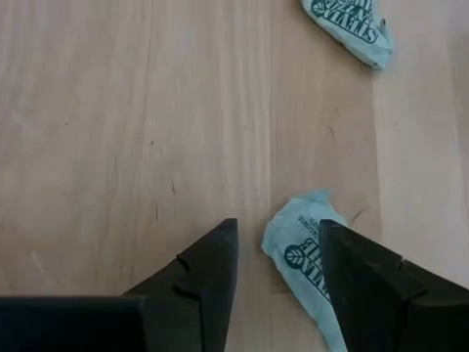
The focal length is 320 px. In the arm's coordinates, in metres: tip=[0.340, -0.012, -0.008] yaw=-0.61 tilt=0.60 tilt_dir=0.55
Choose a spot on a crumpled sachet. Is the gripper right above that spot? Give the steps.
Crumpled sachet: pixel (301, 256)
Where the gripper would land: (272, 230)
Gap right in the picture ~ 0.010 m
Gap up in the picture ~ -0.010 m
Picture right, in the arm's axes = (cos(yaw), sin(yaw)) = (cos(-0.61), sin(-0.61)) = (0.820, -0.573)
Picture up, in the arm's axes = (-sin(yaw), cos(yaw)) = (0.573, 0.820)
Move = gap right * picture right + gap up * picture up = 0.010 * (0.820, -0.573) + (-0.010) * (0.573, 0.820) = (0.002, -0.014) m
New position = tip + move = (0.340, -0.012) + (0.002, -0.014) = (0.342, -0.026) m
Distance to move = sqrt(0.002**2 + (-0.014)**2) = 0.014 m
Lined up (within 0.02 m)? 0.014 < 0.02, so yes
